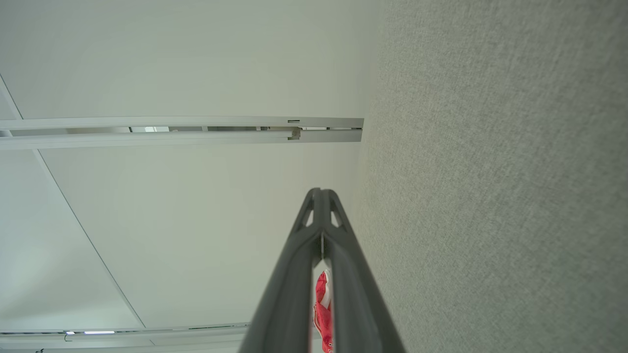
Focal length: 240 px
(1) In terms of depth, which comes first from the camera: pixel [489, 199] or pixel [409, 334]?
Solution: Pixel [489, 199], by the look of it.
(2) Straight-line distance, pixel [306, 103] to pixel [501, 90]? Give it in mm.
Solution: 594 millimetres or so.
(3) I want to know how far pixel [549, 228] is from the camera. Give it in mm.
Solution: Approximately 113 millimetres.
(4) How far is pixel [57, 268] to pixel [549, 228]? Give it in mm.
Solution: Looks like 1333 millimetres.
